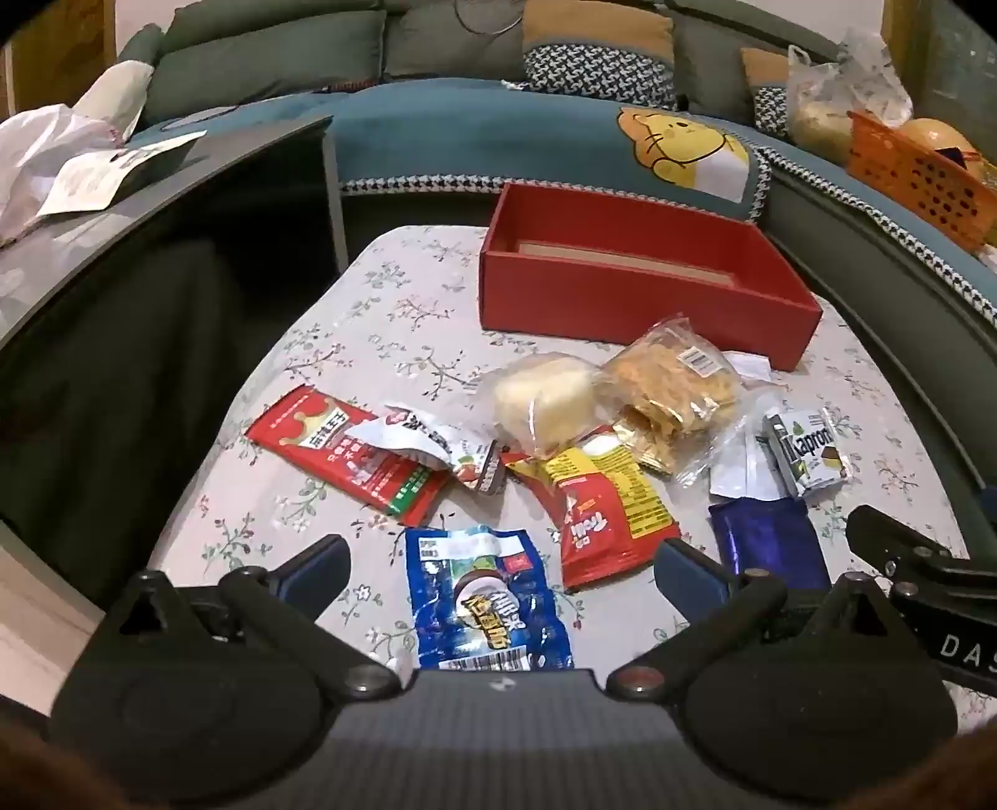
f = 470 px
Tell me if the plastic bag at (548,400) would slide into a 6cm opening without touching the sides. -> nope
how far away is the floral-covered stool from the camera in this shot -> roughly 36.1cm
Say which is more distant from the camera: the plastic bag at (548,400) or the blue wrapper at (483,600). -> the plastic bag
